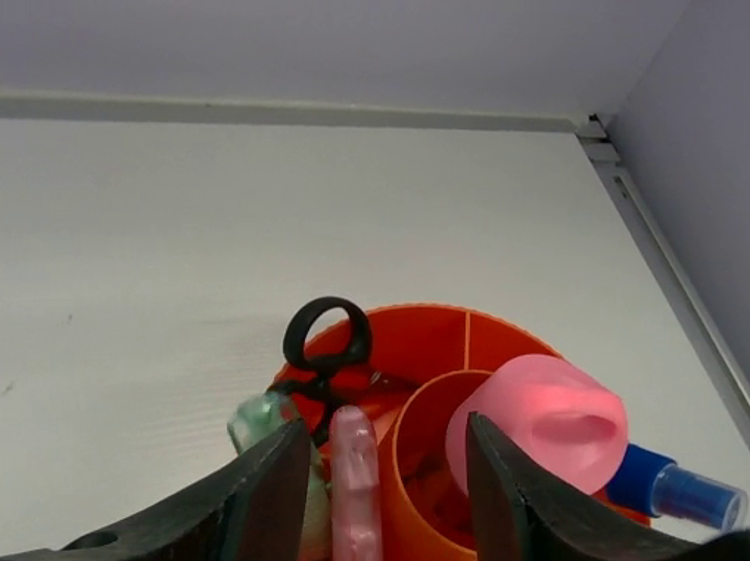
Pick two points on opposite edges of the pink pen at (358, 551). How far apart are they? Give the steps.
True span ≈ 1.5 cm
Opposite edges: (332, 555), (382, 549)
Span in pixels = sqrt((382 - 332)^2 + (555 - 549)^2) = 50 px
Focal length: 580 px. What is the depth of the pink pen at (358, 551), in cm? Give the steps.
Depth = focal length * true span / span in pixels = 580 * 1.5 / 50 = 17.4 cm
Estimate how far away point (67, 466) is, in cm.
25.7
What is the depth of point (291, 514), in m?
0.127
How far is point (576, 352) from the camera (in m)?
0.369
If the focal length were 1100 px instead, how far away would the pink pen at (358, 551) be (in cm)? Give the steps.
Depth = focal length * true span / span in pixels = 1100 * 1.5 / 50 = 33.0 cm
